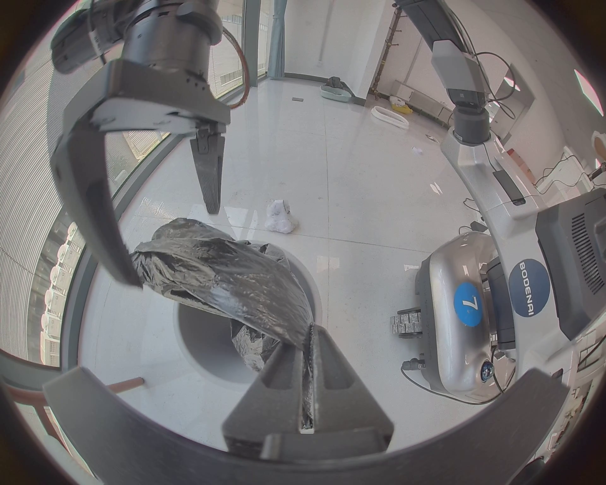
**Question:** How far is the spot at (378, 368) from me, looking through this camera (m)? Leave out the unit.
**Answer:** 0.391

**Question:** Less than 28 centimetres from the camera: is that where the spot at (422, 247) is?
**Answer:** No.

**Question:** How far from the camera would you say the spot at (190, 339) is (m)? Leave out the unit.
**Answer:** 0.198

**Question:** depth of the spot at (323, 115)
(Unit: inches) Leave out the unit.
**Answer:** 45.3

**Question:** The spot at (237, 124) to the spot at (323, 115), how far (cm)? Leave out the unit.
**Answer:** 70.6

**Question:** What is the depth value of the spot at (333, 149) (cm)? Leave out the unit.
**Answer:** 88.8

